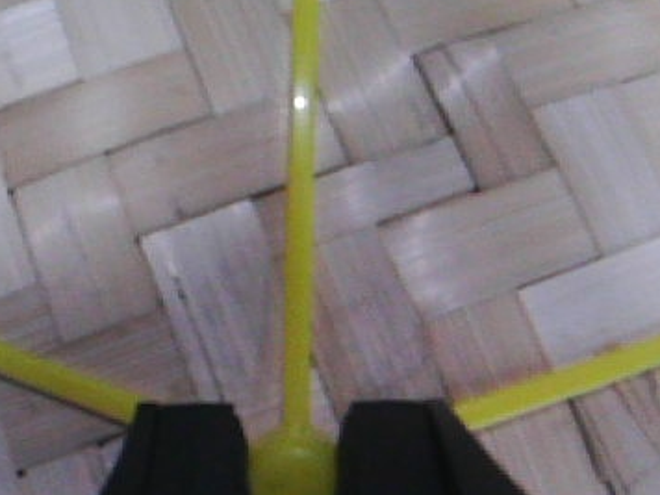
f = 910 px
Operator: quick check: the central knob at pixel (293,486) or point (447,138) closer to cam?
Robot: central knob at pixel (293,486)
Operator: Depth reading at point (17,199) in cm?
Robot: 14.1
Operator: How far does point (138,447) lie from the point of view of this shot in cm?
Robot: 10.1
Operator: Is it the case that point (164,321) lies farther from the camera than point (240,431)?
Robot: yes
